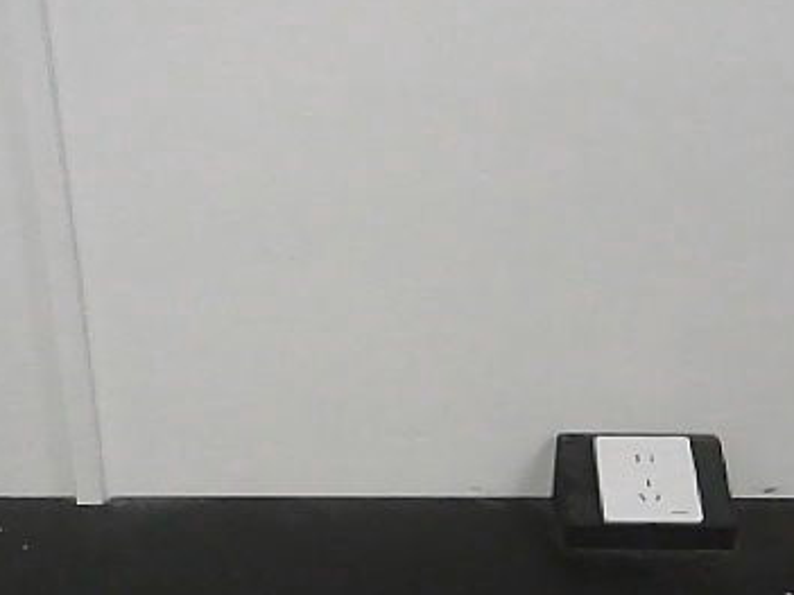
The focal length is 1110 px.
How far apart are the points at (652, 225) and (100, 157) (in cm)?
46.5
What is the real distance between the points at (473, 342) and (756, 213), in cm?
26.2
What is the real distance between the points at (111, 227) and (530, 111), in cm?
36.2
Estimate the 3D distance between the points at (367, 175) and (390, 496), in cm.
30.1
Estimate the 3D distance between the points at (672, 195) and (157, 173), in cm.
43.1
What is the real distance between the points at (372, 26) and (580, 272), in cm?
26.8
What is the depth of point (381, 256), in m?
0.956
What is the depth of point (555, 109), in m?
0.902
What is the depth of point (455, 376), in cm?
100.3
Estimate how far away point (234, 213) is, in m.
0.939
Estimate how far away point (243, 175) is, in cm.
92.6
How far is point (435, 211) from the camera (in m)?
0.939
